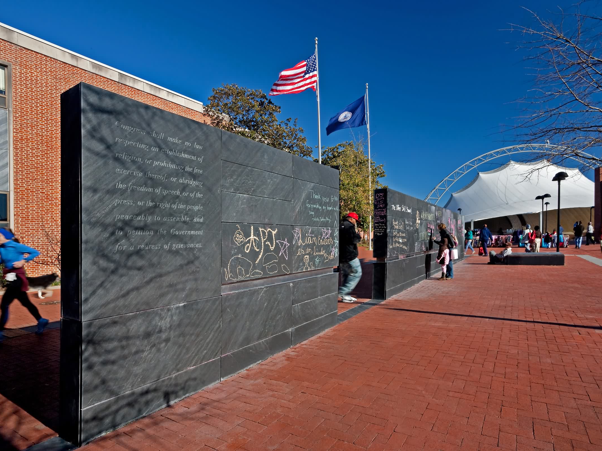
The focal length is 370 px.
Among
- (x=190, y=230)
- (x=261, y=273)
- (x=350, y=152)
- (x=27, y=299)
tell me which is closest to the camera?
(x=190, y=230)

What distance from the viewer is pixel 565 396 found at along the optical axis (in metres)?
3.74

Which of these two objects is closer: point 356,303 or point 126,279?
point 126,279

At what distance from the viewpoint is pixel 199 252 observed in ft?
12.9

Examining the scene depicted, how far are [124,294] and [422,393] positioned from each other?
122 inches

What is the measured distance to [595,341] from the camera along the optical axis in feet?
18.3

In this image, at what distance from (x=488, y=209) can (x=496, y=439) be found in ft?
202

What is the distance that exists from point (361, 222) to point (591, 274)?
59.6ft

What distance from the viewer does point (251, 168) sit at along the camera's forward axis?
15.6 feet

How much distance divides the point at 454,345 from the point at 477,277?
8.94 metres

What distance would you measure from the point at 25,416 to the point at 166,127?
3.03 metres

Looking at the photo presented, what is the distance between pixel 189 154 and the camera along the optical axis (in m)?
3.85

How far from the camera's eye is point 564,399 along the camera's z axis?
12.0ft

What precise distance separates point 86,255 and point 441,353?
449 cm

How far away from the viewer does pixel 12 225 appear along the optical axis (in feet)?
41.3

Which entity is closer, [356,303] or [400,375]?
[400,375]

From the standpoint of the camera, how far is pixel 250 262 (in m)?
4.70

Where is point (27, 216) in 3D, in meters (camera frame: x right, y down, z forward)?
(-9.74, -0.34, 13.11)

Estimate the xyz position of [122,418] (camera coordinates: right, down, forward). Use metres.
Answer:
(-1.55, 1.69, 3.22)

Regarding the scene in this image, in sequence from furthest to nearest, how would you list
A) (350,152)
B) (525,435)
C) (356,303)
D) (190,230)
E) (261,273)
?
(350,152)
(356,303)
(261,273)
(190,230)
(525,435)

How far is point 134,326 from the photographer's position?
3.28m

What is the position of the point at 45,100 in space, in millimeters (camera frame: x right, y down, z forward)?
(-9462, -4658, 13654)

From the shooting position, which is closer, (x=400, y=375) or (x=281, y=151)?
(x=400, y=375)
